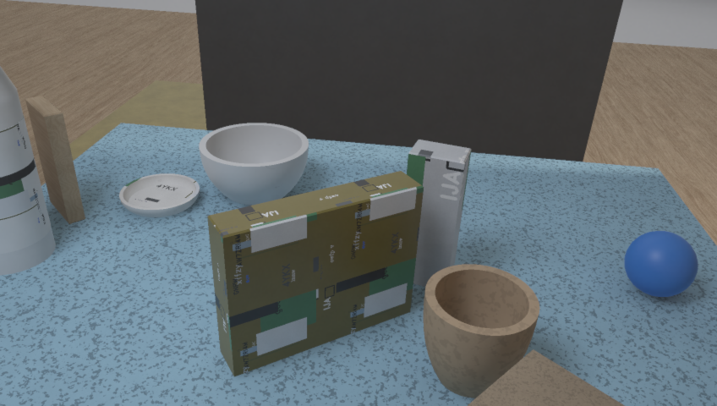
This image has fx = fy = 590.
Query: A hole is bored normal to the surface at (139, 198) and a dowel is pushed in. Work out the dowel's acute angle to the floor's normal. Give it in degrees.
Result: 0
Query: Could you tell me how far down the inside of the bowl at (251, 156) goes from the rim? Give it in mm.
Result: 33
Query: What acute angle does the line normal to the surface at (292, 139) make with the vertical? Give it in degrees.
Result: 85
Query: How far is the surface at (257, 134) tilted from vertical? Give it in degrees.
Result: 7
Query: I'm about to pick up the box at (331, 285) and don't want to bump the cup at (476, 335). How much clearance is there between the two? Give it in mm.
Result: 26
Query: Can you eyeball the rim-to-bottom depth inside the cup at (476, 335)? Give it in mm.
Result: 46
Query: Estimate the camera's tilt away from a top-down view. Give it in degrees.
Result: 61
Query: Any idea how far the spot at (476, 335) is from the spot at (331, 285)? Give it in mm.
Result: 79
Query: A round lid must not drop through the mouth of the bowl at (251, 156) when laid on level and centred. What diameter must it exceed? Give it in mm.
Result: 71
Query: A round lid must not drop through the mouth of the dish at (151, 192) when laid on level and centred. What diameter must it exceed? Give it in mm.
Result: 51
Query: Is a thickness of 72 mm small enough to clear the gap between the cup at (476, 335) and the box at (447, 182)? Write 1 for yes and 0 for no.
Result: 0
